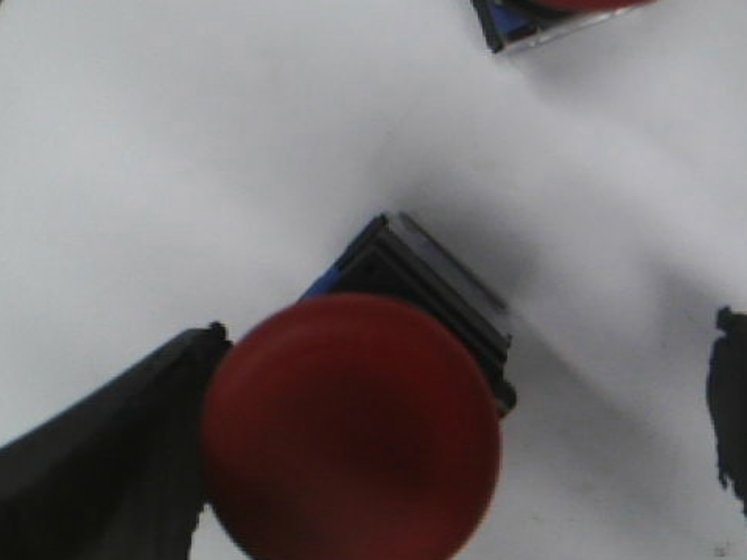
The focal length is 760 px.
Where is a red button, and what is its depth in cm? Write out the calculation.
Location: (350, 439)
Opposite edges: (203, 444), (498, 444)
Size in pixels = 498 - 203 = 295 px
Physical size ≈ 3.7 cm
Depth = focal length × physical size / size in pixels = 760 × 3.7 / 295 = 9.5 cm
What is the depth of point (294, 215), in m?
0.168
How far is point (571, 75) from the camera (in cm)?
16.4
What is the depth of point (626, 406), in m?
0.170
